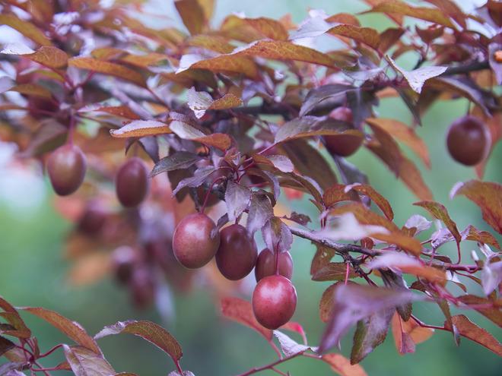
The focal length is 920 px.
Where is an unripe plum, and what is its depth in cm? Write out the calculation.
Position in the image: (195, 241)
Edge pixels: (189, 268), (202, 213)
Apparent span = √((202 - 189)² + (268 - 213)²) = 57 px
Real span ≈ 3.2 cm
Depth = focal length × real span / apparent span = 920 × 3.2 / 57 = 51.6 cm
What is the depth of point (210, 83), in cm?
60.3
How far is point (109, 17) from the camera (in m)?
0.703
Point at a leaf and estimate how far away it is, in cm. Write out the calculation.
Position in the image: (359, 308)
Edge pixels: (319, 346), (405, 289)
Apparent span = √((405 - 319)² + (346 - 289)²) = 103 px
Real span ≈ 4.5 cm
Depth = focal length × real span / apparent span = 920 × 4.5 / 103 = 40.2 cm
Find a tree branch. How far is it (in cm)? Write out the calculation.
Position in the image: (333, 244)
Edge pixels: (290, 230), (379, 254)
Apparent span = √((379 - 290)² + (254 - 230)²) = 92 px
Real span ≈ 5.1 cm
Depth = focal length × real span / apparent span = 920 × 5.1 / 92 = 51.0 cm
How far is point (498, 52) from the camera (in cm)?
58.3
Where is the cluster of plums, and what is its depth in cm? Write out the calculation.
Position in the image: (239, 264)
Edge pixels: (180, 222), (294, 305)
Apparent span = √((294 - 180)² + (305 - 222)²) = 141 px
Real span ≈ 8.0 cm
Depth = focal length × real span / apparent span = 920 × 8.0 / 141 = 52.2 cm
